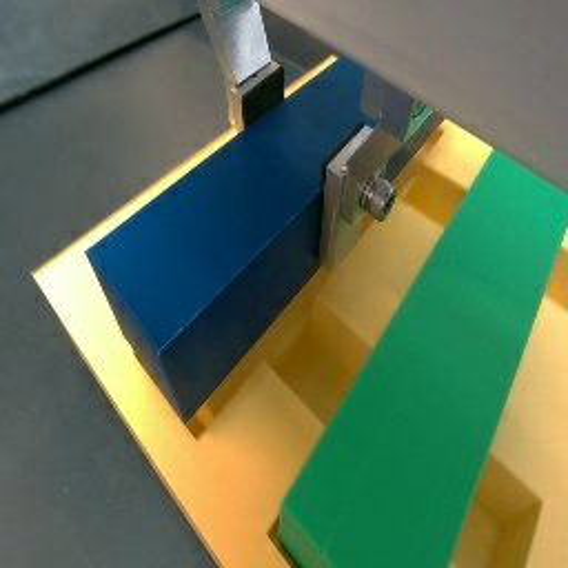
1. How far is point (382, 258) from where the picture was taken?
It's about 6.4 inches away.
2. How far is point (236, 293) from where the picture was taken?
It's about 4.0 inches away.
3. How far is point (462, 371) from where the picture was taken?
It's about 4.1 inches away.
